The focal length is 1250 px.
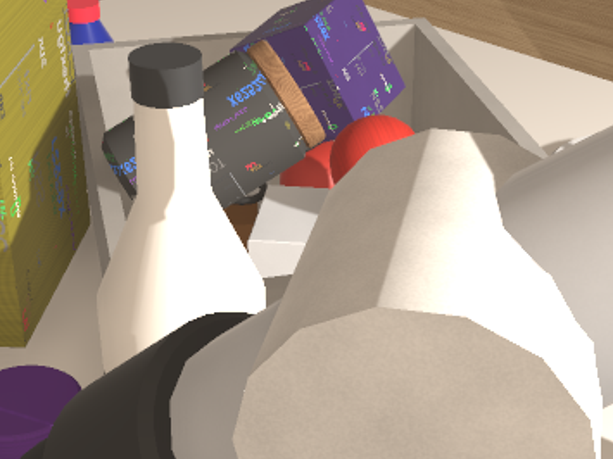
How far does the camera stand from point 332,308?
238 millimetres

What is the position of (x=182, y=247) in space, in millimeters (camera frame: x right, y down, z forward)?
(-53, 8, 535)

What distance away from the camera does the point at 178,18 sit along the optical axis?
4.663 feet

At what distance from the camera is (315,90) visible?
909mm

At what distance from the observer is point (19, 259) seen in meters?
0.839

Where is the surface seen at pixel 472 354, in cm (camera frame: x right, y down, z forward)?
(3.1, 2.3, 23.1)

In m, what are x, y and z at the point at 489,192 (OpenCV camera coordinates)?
(0.040, -0.008, 0.270)

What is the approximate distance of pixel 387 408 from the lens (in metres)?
0.241

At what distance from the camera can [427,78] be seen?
1.048 m

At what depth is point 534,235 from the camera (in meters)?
0.258

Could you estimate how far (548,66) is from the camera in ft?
4.248

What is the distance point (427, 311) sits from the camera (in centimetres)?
22.9
